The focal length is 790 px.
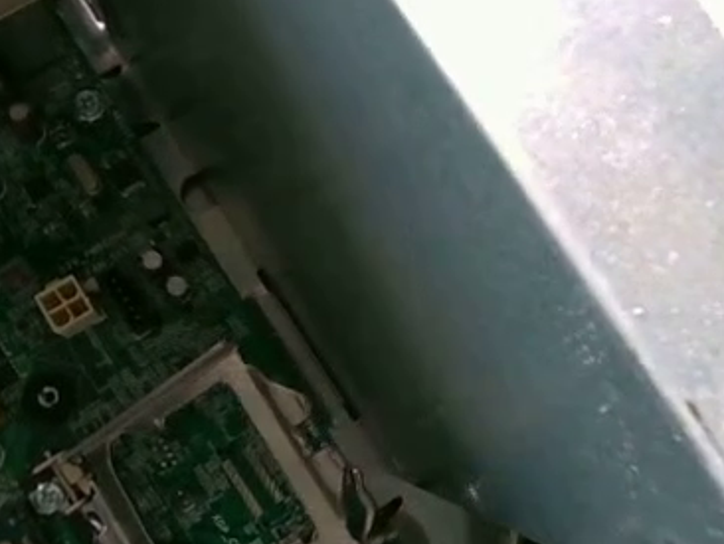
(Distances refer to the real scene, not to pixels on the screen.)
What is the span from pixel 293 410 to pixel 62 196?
0.075 meters

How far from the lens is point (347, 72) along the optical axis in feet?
0.224

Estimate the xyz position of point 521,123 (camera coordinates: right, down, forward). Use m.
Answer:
(0.011, -0.010, 0.053)

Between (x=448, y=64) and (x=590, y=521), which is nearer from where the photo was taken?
(x=448, y=64)

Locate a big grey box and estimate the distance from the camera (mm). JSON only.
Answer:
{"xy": [594, 190], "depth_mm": 52}

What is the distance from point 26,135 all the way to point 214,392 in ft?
0.254

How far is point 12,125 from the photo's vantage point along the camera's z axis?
18.6 centimetres

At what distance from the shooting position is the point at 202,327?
0.185 m

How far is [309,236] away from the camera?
0.409 ft

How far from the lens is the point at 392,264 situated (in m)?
0.090

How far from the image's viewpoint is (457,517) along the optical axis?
0.648ft

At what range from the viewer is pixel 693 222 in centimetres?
5.3

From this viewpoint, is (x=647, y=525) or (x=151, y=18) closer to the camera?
(x=647, y=525)

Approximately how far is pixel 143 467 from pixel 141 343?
0.094ft

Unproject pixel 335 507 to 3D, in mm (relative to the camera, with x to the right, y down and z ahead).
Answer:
(-6, 53, 176)

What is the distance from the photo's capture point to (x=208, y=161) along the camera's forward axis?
0.177 meters

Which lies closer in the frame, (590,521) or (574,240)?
(574,240)

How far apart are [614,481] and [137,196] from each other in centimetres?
14.8
